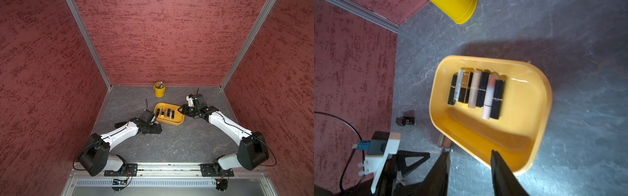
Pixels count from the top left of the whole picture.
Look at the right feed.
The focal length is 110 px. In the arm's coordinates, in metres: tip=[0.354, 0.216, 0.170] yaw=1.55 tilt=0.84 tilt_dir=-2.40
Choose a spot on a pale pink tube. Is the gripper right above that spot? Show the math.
Pale pink tube: pixel (488, 96)
Spot straight below the gripper: (517, 130)
Gap right in the picture ≈ -0.052 m
Gap up in the picture ≈ 0.065 m
Picture right, in the arm's axes = (cos(yaw), sin(yaw)) = (cos(1.55), sin(1.55)) = (0.021, 1.000)
Picture up, in the arm's axes = (-sin(yaw), cos(yaw)) = (-1.000, 0.021)
Move = gap right × picture right + gap up × picture up = -0.052 × (0.021, 1.000) + 0.065 × (-1.000, 0.021) = (-0.066, -0.051) m
Goal = tip + move = (0.354, 0.216) + (-0.066, -0.051) = (0.288, 0.165) m
Length of the move = √((-0.066)² + (-0.051)²) = 0.083 m
Lined up (within 0.02 m)? 0.083 ≥ 0.02, so no
